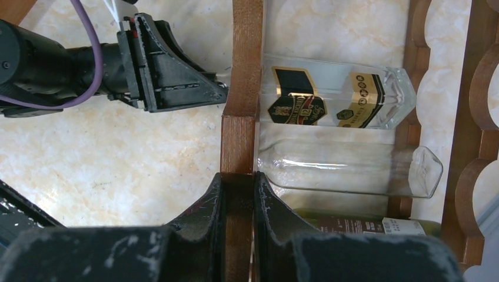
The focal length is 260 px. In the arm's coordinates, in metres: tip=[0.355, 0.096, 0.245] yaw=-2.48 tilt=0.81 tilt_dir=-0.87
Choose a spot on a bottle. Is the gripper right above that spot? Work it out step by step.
Bottle: at (369, 168)
Going straight down, the gripper lands at: (251, 147)
Offset right in the image ≈ 0.166 m
Offset up in the image ≈ -0.026 m
Image right, in the arm's axes = (cos(yaw), sin(yaw)) = (cos(-2.48), sin(-2.48)) = (-0.789, -0.614)
Image up, in the arm's axes = (-sin(yaw), cos(yaw)) = (0.614, -0.789)
Move = offset right × image right + offset up × image up = 0.166 × (-0.789, -0.614) + (-0.026) × (0.614, -0.789) = (-0.147, -0.081) m
New position = tip + move = (0.355, 0.096) + (-0.147, -0.081) = (0.208, 0.015) m
Length of the move = √((-0.147)² + (-0.081)²) = 0.168 m
Lined up (within 0.02 m)? 0.168 ≥ 0.02, so no
